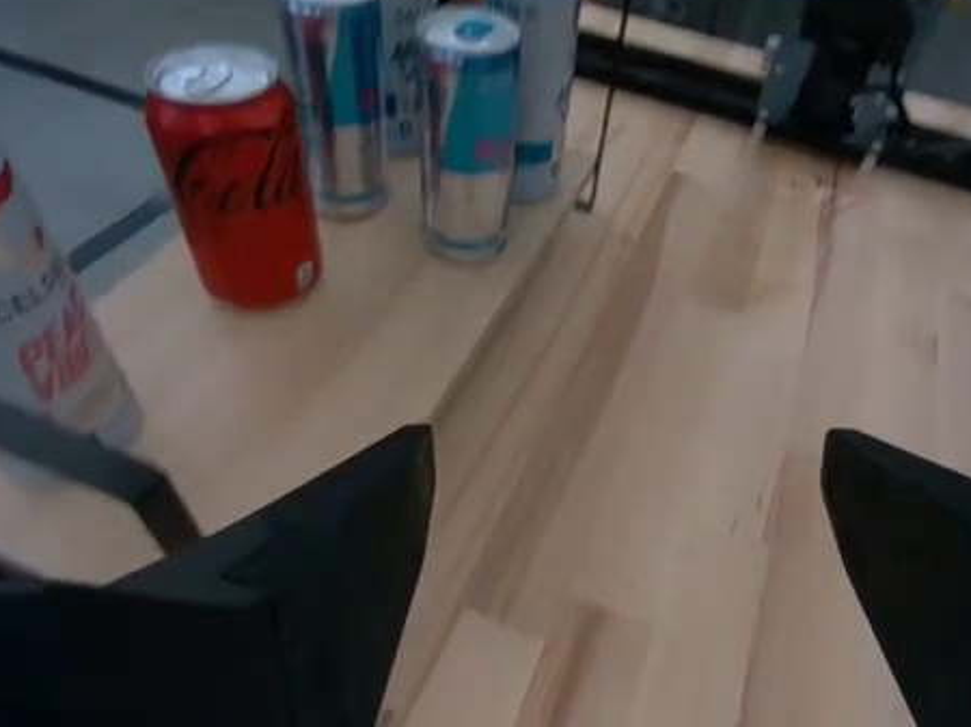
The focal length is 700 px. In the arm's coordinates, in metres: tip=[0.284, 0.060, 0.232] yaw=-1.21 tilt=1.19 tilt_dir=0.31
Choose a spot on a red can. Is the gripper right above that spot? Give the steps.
Red can: pixel (221, 102)
Spot straight below the gripper: below the picture
Gap right in the picture ~ -0.162 m
Gap up in the picture ~ 0.223 m
Picture right, in the arm's axes = (cos(yaw), sin(yaw)) = (cos(-1.21), sin(-1.21)) = (0.353, -0.936)
Picture up, in the arm's axes = (-sin(yaw), cos(yaw)) = (0.936, 0.353)
Move = gap right * picture right + gap up * picture up = -0.162 * (0.353, -0.936) + 0.223 * (0.936, 0.353) = (0.152, 0.230) m
New position = tip + move = (0.284, 0.060) + (0.152, 0.230) = (0.436, 0.290) m
Length of the move = sqrt(0.152**2 + 0.230**2) = 0.276 m
Lined up (within 0.02 m)? 0.276 >= 0.02, so no
